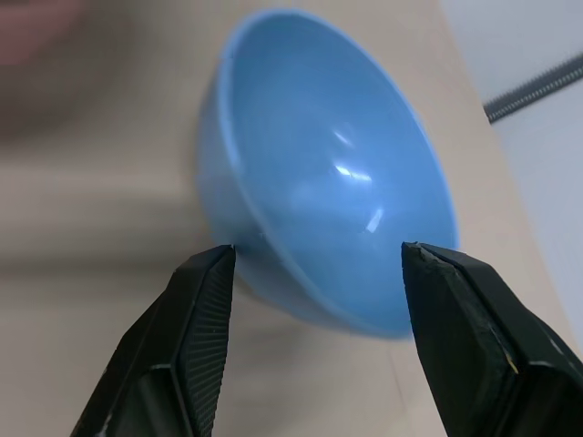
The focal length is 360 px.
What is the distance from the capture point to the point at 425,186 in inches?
7.93

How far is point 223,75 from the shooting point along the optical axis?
108 mm

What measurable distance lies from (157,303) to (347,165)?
0.155 meters

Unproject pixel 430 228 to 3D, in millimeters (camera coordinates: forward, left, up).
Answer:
(195, -78, -6)

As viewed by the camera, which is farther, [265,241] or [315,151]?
[315,151]

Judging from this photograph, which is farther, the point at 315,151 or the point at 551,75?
the point at 551,75

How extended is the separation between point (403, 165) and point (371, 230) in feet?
0.138

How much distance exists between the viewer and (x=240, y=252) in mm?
106

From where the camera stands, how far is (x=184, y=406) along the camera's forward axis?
0.063 meters

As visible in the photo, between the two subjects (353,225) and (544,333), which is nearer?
(544,333)

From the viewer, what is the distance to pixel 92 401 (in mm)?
57

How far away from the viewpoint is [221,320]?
3.40 inches

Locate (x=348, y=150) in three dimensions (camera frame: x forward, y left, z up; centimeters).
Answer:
(20.4, -3.5, 3.8)

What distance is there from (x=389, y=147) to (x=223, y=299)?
0.151 m

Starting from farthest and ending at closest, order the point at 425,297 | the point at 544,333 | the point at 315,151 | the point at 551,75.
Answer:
the point at 551,75 > the point at 315,151 > the point at 425,297 > the point at 544,333

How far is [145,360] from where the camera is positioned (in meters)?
0.060

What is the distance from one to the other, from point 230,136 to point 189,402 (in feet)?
0.218

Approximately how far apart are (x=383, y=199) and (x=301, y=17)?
0.345 feet

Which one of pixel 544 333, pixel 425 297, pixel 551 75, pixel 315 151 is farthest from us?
pixel 551 75

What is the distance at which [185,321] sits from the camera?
65 mm

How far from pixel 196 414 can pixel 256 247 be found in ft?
0.151

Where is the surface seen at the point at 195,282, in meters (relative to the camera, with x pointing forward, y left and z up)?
(0.075, 0.019, -0.014)

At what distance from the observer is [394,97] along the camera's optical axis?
0.199 m
